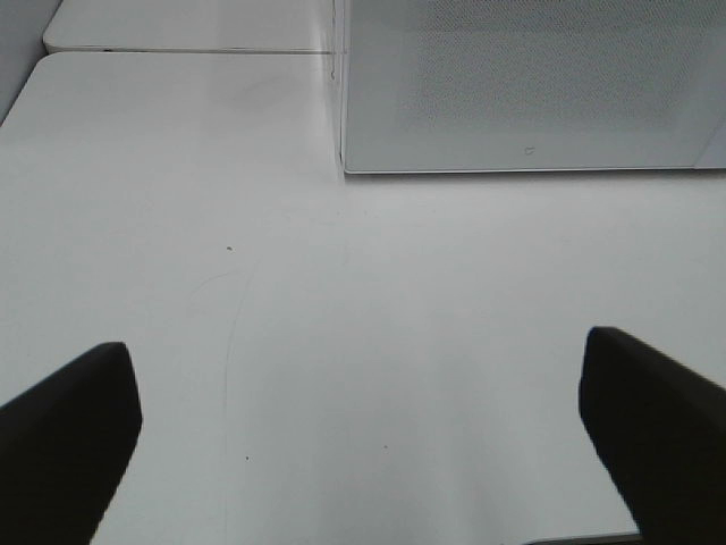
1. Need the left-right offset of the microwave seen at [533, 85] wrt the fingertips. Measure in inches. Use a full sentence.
I need to move sideways to line up with the microwave seen at [533, 85], and the move is 6.0 inches right.
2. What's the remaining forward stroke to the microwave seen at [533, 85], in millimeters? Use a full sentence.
The gripper's remaining advance to be level with the microwave seen at [533, 85] is 395 millimeters.
